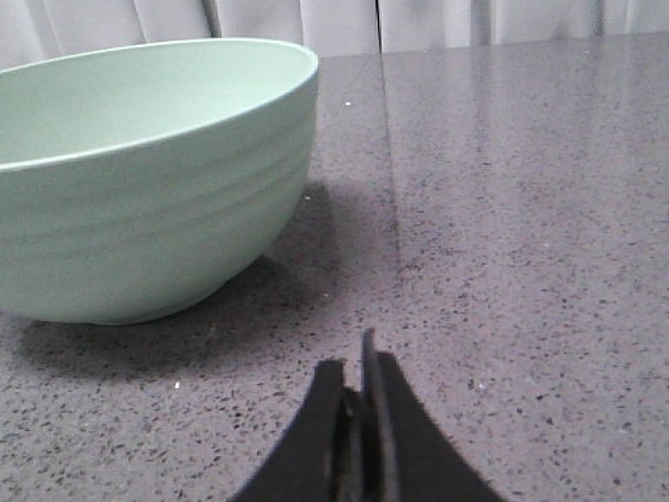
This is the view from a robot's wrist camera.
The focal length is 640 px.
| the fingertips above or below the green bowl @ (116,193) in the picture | Below. |
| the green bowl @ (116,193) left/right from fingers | 79 mm left. |
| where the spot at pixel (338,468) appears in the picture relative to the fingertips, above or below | Below. |
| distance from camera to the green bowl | 212 mm. |
